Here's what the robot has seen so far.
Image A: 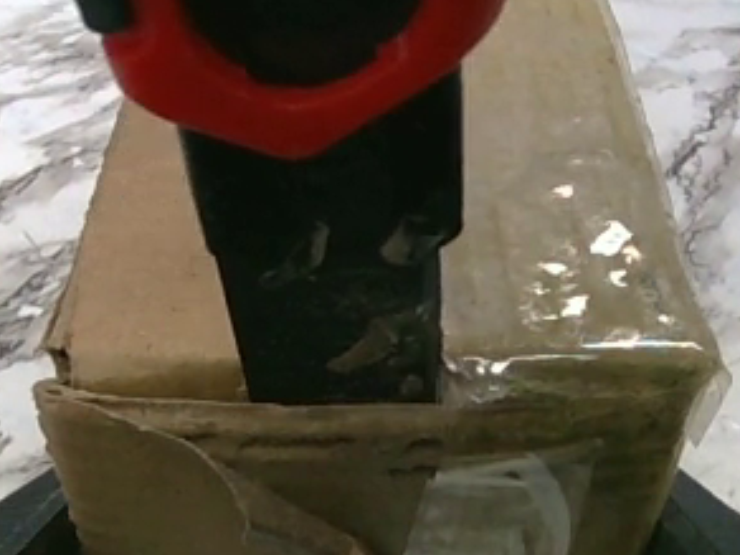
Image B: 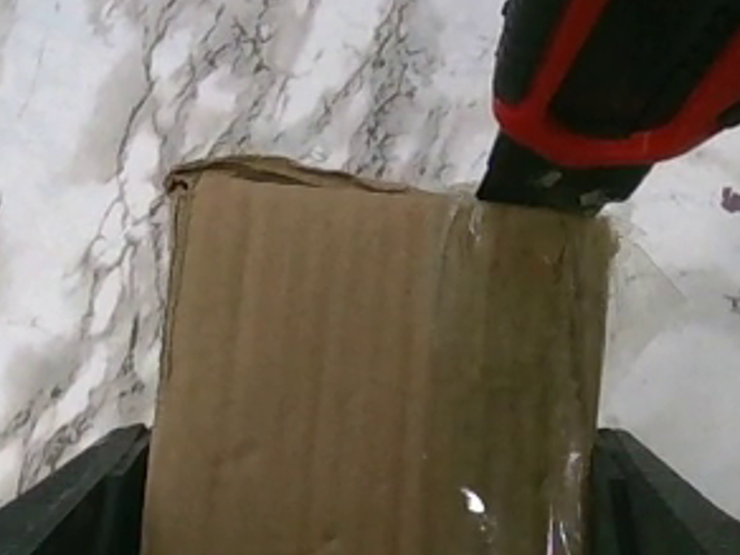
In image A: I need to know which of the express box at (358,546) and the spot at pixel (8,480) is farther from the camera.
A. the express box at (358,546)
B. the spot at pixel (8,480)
B
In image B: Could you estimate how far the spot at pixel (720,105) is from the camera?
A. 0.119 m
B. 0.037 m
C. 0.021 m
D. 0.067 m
A
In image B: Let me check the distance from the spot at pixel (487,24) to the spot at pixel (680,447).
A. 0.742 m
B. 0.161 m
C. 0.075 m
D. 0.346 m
B
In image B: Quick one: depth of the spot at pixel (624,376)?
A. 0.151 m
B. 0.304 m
B
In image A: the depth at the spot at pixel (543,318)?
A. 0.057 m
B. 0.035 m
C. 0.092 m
C
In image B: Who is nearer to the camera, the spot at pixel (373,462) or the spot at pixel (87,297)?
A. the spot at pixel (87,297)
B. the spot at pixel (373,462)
B
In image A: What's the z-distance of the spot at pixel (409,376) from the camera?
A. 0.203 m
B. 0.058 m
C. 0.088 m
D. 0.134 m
C
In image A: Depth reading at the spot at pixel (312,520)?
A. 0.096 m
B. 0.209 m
A
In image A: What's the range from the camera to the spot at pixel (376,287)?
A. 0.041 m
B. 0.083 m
B
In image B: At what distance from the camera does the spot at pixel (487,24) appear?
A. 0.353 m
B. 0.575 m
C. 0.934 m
A
